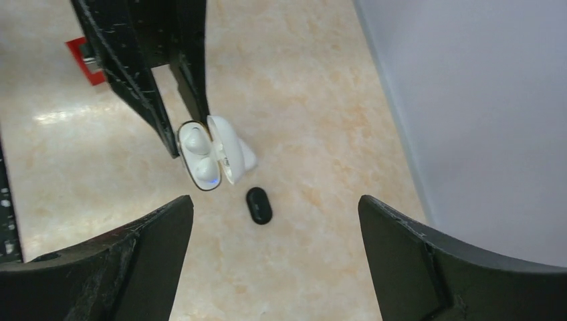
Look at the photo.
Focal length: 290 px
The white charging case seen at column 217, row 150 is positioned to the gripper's left.
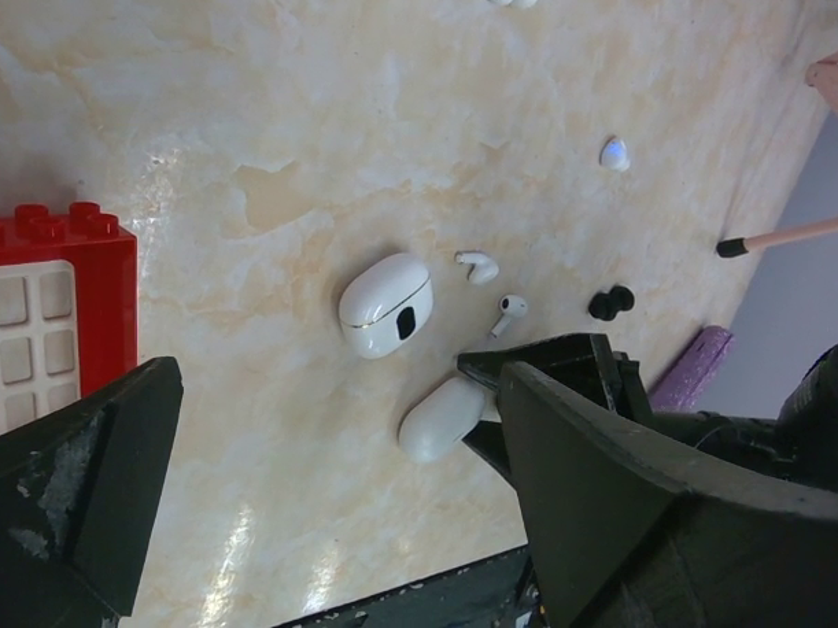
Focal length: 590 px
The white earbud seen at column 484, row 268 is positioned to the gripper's right.
